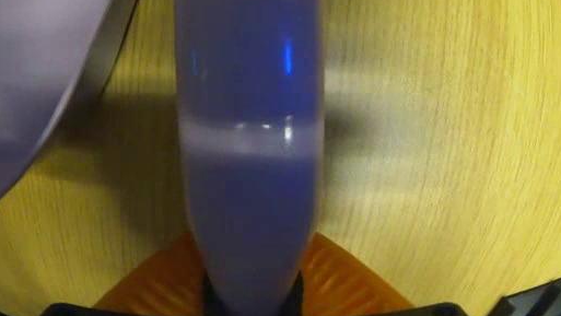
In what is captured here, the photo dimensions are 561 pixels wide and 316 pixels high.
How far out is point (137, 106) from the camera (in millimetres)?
134

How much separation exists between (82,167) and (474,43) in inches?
7.21

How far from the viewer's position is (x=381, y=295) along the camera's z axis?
100 millimetres

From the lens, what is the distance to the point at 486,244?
0.523 feet

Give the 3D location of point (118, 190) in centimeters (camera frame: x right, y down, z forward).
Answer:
(-7.3, 2.0, 14.9)

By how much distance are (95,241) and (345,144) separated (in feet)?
0.443

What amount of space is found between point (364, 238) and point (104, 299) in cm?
11.1

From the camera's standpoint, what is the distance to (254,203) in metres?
0.092

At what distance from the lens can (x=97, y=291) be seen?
0.177 meters

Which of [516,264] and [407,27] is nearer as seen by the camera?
[407,27]

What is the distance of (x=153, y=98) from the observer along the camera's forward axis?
133mm

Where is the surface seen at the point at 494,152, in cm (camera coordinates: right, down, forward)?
(9.8, 0.2, 13.9)

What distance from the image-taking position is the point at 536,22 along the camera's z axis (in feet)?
0.385

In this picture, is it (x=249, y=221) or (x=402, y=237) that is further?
(x=402, y=237)

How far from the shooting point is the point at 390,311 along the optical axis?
9.2cm

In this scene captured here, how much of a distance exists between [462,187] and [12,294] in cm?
30.3
